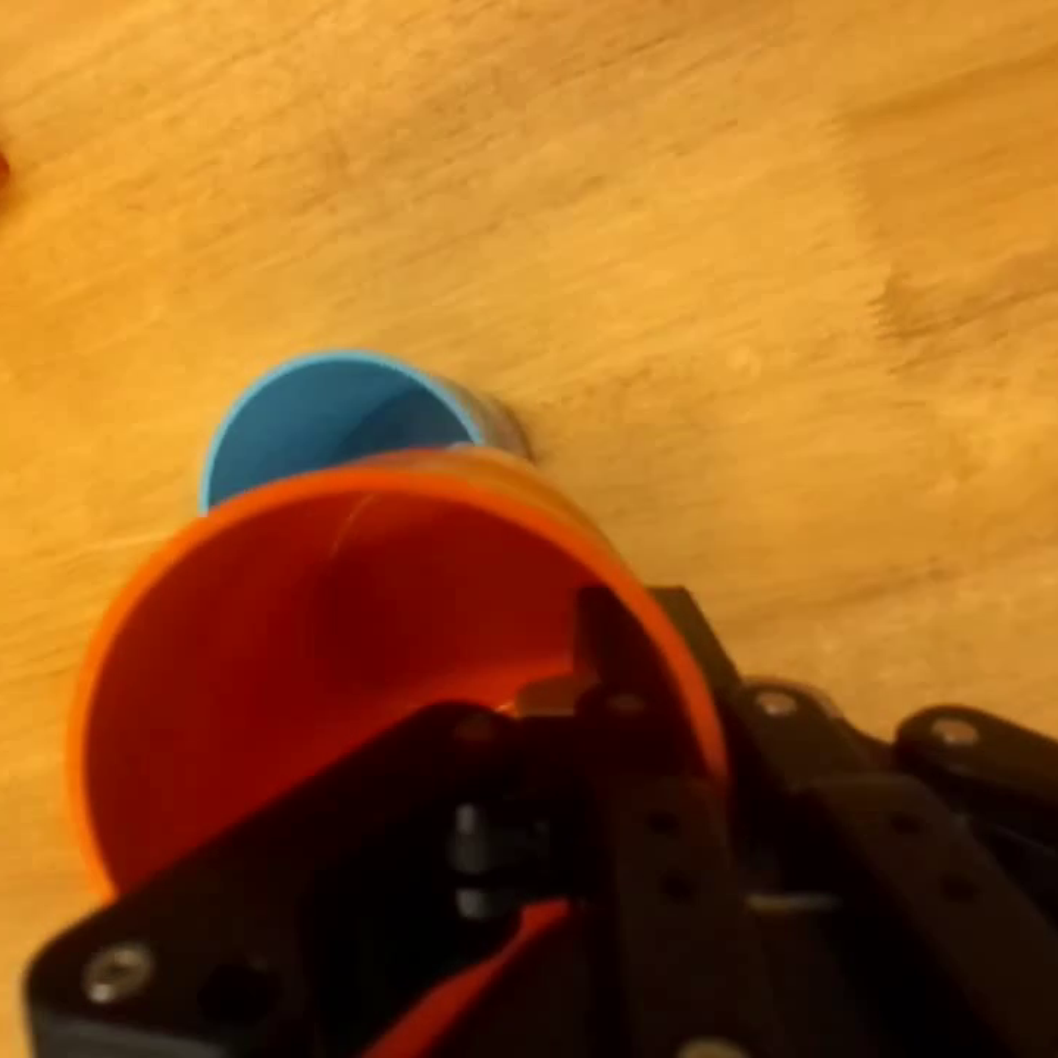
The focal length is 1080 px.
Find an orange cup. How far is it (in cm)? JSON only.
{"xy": [356, 600], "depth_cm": 20.0}
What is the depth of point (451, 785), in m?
0.110
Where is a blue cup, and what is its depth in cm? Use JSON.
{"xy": [344, 406], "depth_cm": 29.8}
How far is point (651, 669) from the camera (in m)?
0.139
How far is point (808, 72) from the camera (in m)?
0.286
